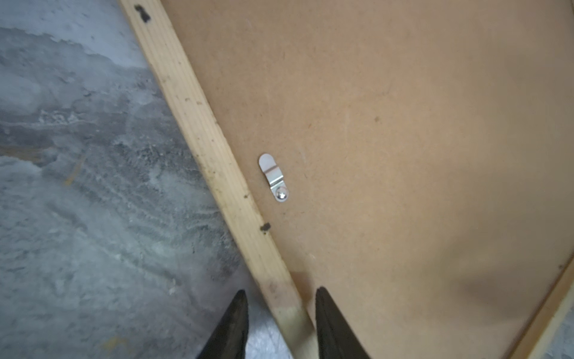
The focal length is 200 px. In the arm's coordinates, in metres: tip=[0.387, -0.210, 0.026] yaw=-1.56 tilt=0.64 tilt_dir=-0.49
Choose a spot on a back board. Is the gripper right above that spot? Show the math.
Back board: pixel (403, 124)
Spot straight below the gripper: (279, 302)
Error right in the picture: about 0.084 m
Error up in the picture: about 0.088 m
Picture right, in the arm's axes = (cos(yaw), sin(yaw)) = (cos(-1.56), sin(-1.56)) = (0.011, -1.000)
Picture up, in the arm's axes = (-sin(yaw), cos(yaw)) = (1.000, 0.011)
Move = error right * picture right + error up * picture up = 0.084 * (0.011, -1.000) + 0.088 * (1.000, 0.011) = (0.089, -0.083) m
Goal = tip + move = (0.387, -0.210) + (0.089, -0.083) = (0.476, -0.293) m
Length of the move = sqrt(0.089^2 + (-0.083)^2) = 0.122 m
Lined up (within 0.02 m)? 0.122 >= 0.02, so no
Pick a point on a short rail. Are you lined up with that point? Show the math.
Short rail: pixel (199, 124)
Spot straight below the gripper: (279, 302)
Error right in the picture: about -0.036 m
Error up in the picture: about 0.072 m
Picture right, in the arm's axes = (cos(yaw), sin(yaw)) = (cos(-1.56), sin(-1.56)) = (0.011, -1.000)
Picture up, in the arm's axes = (-sin(yaw), cos(yaw)) = (1.000, 0.011)
Move = error right * picture right + error up * picture up = -0.036 * (0.011, -1.000) + 0.072 * (1.000, 0.011) = (0.072, 0.037) m
Goal = tip + move = (0.387, -0.210) + (0.072, 0.037) = (0.459, -0.173) m
Length of the move = sqrt(0.072^2 + 0.037^2) = 0.081 m
Lined up (within 0.02 m)? 0.081 >= 0.02, so no
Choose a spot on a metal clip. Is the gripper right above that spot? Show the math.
Metal clip: pixel (275, 178)
Spot straight below the gripper: (279, 302)
Error right in the picture: about -0.002 m
Error up in the picture: about 0.054 m
Picture right, in the arm's axes = (cos(yaw), sin(yaw)) = (cos(-1.56), sin(-1.56)) = (0.011, -1.000)
Picture up, in the arm's axes = (-sin(yaw), cos(yaw)) = (1.000, 0.011)
Move = error right * picture right + error up * picture up = -0.002 * (0.011, -1.000) + 0.054 * (1.000, 0.011) = (0.054, 0.003) m
Goal = tip + move = (0.387, -0.210) + (0.054, 0.003) = (0.441, -0.207) m
Length of the move = sqrt(0.054^2 + 0.003^2) = 0.054 m
Lined up (within 0.02 m)? 0.054 >= 0.02, so no
